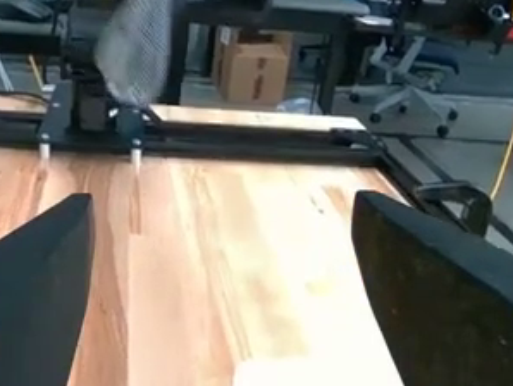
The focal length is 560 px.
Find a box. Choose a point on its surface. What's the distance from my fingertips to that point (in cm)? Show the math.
Where the fingertips would meet: at (230, 211), depth ≈ 10.9 cm
Box: at (253, 76), depth ≈ 334.1 cm
Ahead = object depth - fingertip depth = 334.1 - 10.9 = 323.2 cm
Right of the fingertips ≈ 45.3 cm
Down from the fingertips ≈ -26.0 cm
Straight-line distance = sqrt(ahead^2 + right^2 + down^2) = sqrt(323.2^2 + 45.3^2 + (-26.0)^2) = 327.4 cm
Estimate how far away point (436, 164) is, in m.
2.869
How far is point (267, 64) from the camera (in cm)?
333.3
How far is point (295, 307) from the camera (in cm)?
44.2
